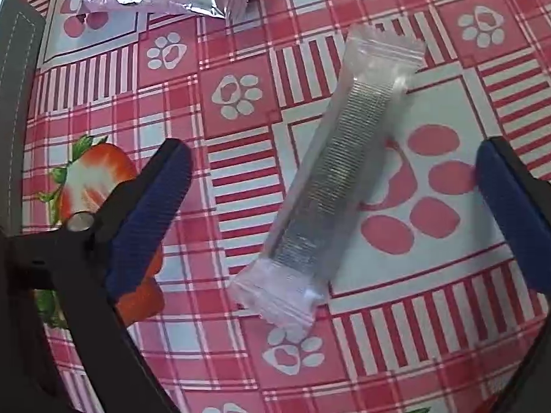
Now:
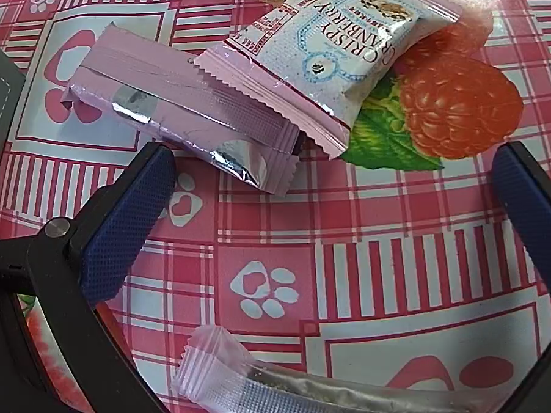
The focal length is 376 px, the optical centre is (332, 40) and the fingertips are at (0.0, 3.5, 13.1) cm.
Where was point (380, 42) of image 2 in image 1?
out of view
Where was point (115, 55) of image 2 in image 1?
out of view
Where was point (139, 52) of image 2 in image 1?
out of view
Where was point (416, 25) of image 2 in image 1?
out of view
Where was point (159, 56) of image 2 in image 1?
out of view
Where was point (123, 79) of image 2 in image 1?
out of view
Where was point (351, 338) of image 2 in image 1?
[306, 118]
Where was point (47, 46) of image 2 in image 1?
out of view
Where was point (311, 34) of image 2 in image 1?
out of view
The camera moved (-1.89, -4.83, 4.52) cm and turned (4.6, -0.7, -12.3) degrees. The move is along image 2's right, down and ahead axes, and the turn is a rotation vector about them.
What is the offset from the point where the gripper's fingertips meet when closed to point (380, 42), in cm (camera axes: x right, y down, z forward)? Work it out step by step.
Match in image 1: out of view, so can't triangulate
Depth by eye ≈ 11.3 cm
Right of the camera = (x - centre x) · depth / focal length = (380 - 332) · 11.3 / 376 = 1.4 cm
Down from the camera = (y - centre y) · depth / focal length = (42 - 40) · 11.3 / 376 = 0.1 cm
Offset = (right, down, depth) - fingertips = (1.4, 0.1, 11.3) - (0.0, 3.5, 13.1) = (1.4, -3.4, -1.8) cm
Between the fingers? no
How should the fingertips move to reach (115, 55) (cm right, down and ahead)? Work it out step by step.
Match in image 1: out of view, so can't triangulate
Depth by eye ≈ 11.7 cm
Right of the camera ≈ -7.7 cm
Down from the camera ≈ 0.5 cm
Offset = (right, down, depth) - fingertips = (-7.7, 0.5, 11.7) - (0.0, 3.5, 13.1) = (-7.7, -3.0, -1.4) cm
Between the fingers? no
